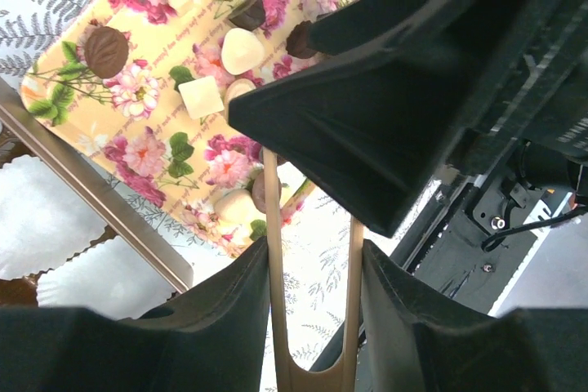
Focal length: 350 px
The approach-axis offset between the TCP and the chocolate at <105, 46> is 16 centimeters.
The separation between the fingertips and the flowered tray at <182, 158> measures 18 centimeters.
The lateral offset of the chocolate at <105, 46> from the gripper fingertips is 15 centimeters to the left.
